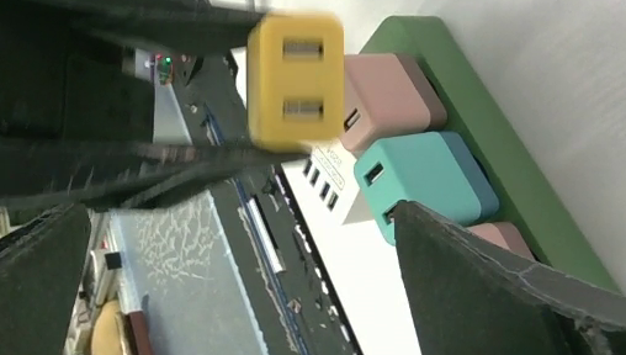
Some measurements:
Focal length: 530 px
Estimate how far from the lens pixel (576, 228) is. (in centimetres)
23.7
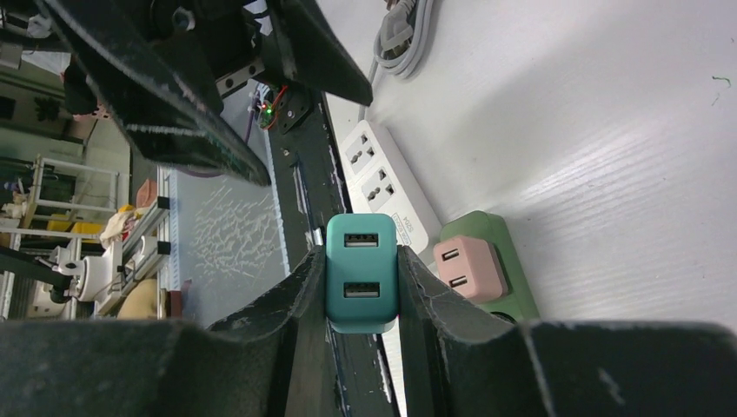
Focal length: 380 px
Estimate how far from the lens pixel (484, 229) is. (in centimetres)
27.7
